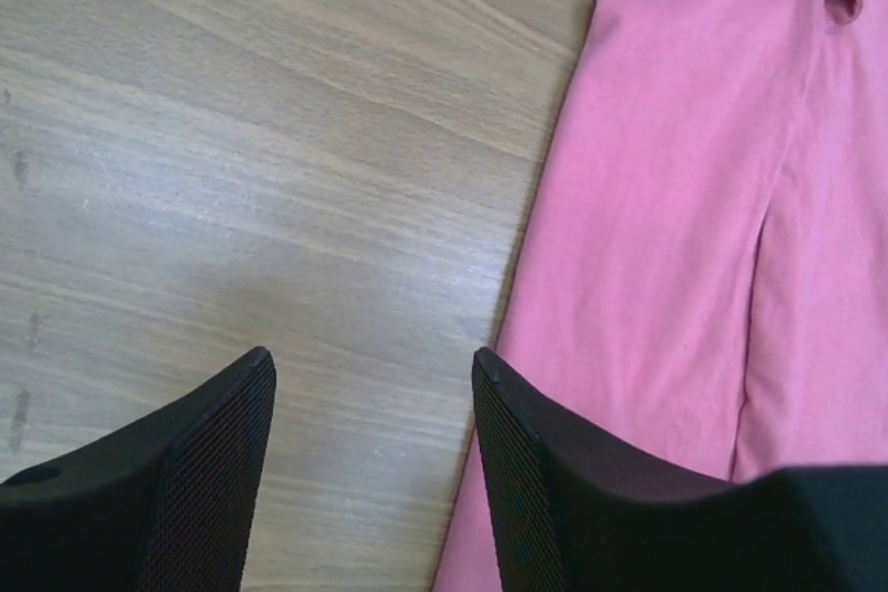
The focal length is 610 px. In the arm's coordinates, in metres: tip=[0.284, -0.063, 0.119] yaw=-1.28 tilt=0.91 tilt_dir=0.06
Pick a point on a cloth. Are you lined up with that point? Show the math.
Cloth: pixel (699, 303)
Spot straight below the gripper: (309, 333)
Gap right in the image ≈ 0.192 m
Gap up in the image ≈ 0.010 m
Image right, in the arm's axes = (cos(yaw), sin(yaw)) = (cos(-1.28), sin(-1.28)) = (0.287, -0.958)
Image up, in the arm's axes = (-sin(yaw), cos(yaw)) = (0.958, 0.287)
Move = gap right × image right + gap up × image up = 0.192 × (0.287, -0.958) + 0.010 × (0.958, 0.287) = (0.065, -0.181) m
Target = tip + move = (0.284, -0.063) + (0.065, -0.181) = (0.349, -0.244) m
Distance to move = √(0.065² + (-0.181)²) = 0.192 m
Lined up (within 0.02 m)? 0.192 ≥ 0.02, so no
